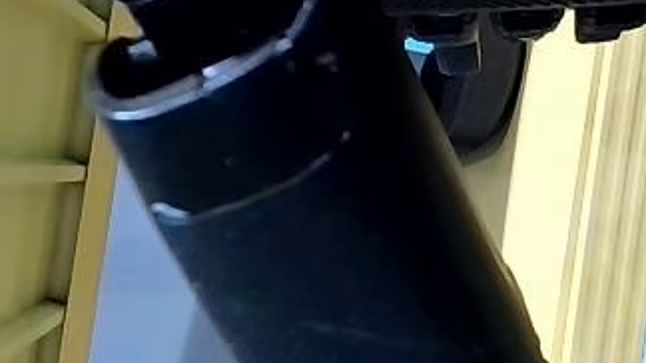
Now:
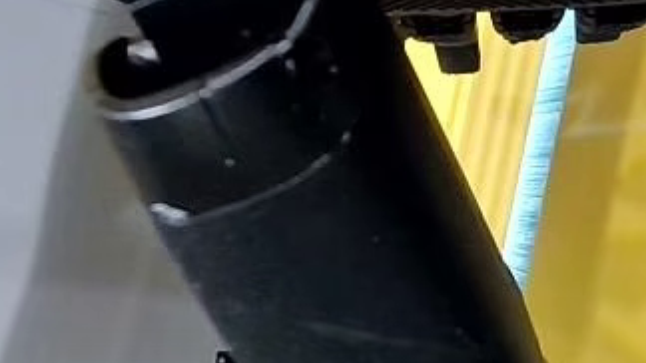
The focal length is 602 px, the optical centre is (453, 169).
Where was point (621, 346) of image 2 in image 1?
out of view
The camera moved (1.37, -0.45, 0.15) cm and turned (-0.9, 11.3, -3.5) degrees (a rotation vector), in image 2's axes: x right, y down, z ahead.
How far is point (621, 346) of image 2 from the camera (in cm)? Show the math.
Same point in image 1: out of view, so can't triangulate
Estimated depth: about 67.3 cm
